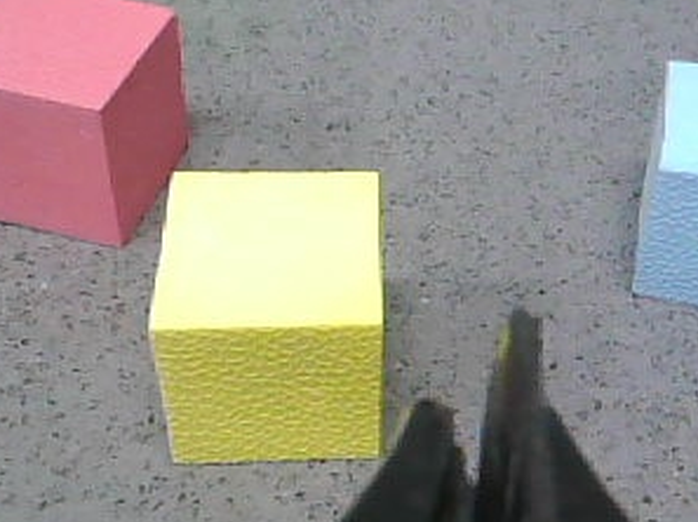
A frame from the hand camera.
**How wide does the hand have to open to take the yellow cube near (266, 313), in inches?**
~2.3 inches.

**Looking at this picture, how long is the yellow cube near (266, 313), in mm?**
~83 millimeters.

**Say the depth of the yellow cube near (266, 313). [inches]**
~11.8 inches.

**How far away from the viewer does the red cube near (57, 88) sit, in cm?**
~36.1 centimeters.

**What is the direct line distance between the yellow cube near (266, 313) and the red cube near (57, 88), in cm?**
~11.8 centimeters.

